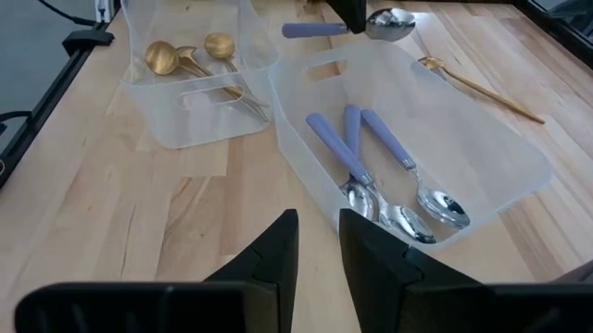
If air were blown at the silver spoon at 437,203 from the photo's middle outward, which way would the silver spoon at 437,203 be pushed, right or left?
right
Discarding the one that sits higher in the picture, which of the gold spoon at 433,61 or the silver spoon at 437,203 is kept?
the silver spoon
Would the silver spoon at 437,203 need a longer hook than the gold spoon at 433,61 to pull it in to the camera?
no
